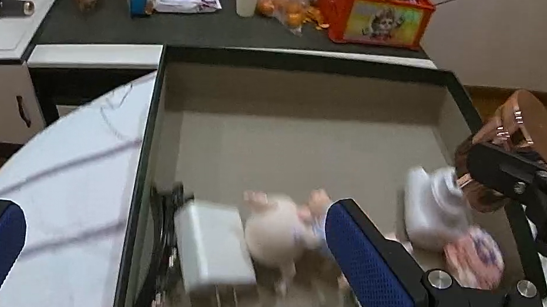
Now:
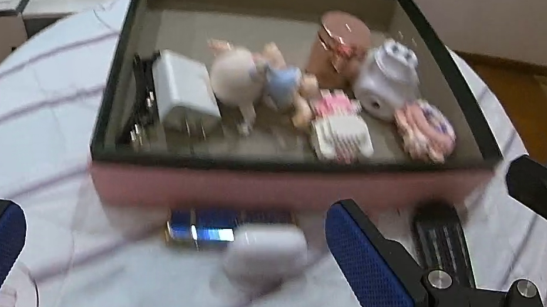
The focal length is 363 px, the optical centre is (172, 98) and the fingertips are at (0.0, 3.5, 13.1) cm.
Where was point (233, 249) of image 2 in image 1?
out of view
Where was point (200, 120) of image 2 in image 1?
[232, 288]
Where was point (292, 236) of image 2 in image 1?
out of view
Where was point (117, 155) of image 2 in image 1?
out of view
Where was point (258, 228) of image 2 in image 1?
out of view
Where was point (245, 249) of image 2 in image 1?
out of view
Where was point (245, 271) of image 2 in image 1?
out of view
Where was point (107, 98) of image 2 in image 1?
[125, 265]
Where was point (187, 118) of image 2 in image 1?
[217, 290]
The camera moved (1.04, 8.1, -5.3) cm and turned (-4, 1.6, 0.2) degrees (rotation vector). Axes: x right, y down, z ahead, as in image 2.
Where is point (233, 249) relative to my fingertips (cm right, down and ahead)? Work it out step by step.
In image 1: out of view, so can't triangulate
Estimated depth ≈ 17.8 cm
Right of the camera ≈ 3.2 cm
Down from the camera ≈ 8.0 cm
From the fingertips = (right, down, depth) − fingertips = (3.2, 8.0, 17.8) − (0.0, 3.5, 13.1) = (3.2, 4.5, 4.7) cm
Between the fingers? no
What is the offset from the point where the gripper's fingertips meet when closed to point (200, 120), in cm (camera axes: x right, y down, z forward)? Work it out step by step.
In image 1: (232, 288)
Lens distortion: too large to triangulate
Estimated depth ≈ 24.8 cm
Right of the camera = (x − centre x) × depth / focal length = (200 − 172) × 24.8 / 363 = 1.9 cm
Down from the camera = (y − centre y) × depth / focal length = (120 − 98) × 24.8 / 363 = 1.5 cm
From the fingertips = (right, down, depth) − fingertips = (1.9, 1.5, 24.8) − (0.0, 3.5, 13.1) = (1.9, -2.0, 11.7) cm
Between the fingers? no
